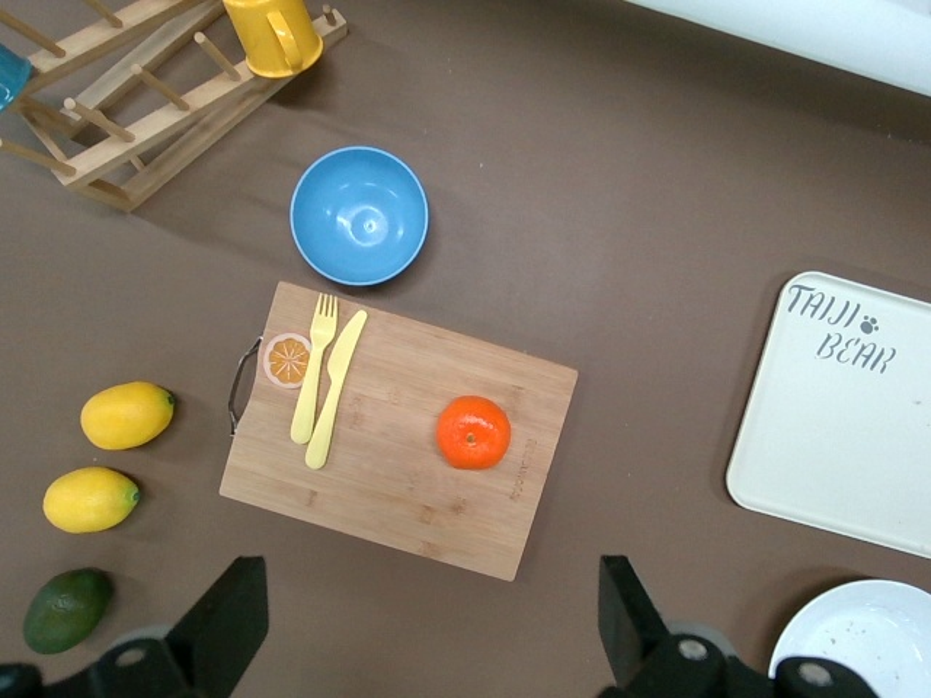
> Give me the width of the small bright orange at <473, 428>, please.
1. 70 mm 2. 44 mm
1
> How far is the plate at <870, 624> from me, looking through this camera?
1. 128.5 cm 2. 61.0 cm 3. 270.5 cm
2
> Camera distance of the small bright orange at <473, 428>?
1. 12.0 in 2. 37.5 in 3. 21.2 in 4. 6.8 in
3
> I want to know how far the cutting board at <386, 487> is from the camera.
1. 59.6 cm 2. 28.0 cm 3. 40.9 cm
1
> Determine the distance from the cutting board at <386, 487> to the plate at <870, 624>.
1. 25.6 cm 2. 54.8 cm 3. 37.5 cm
2
